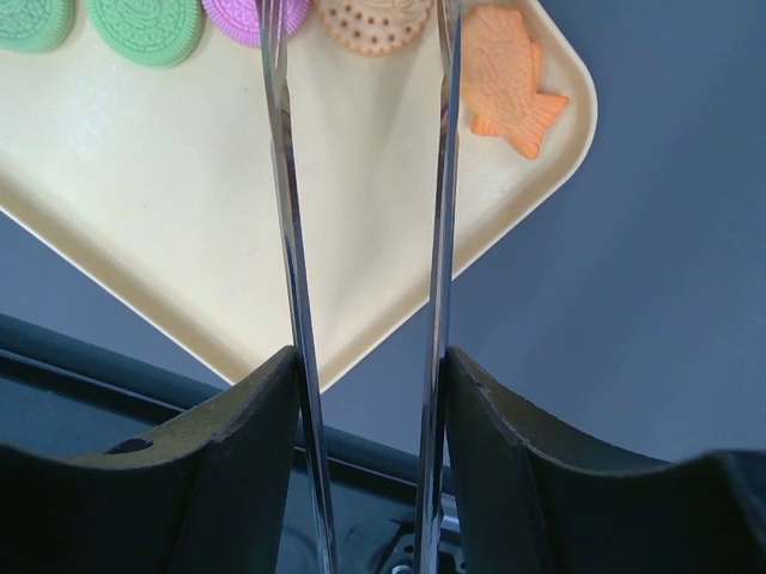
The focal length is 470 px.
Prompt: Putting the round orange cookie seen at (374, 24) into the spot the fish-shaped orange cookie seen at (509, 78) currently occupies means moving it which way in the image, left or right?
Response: right

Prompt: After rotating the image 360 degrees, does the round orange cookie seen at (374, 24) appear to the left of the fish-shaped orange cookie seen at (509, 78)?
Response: yes

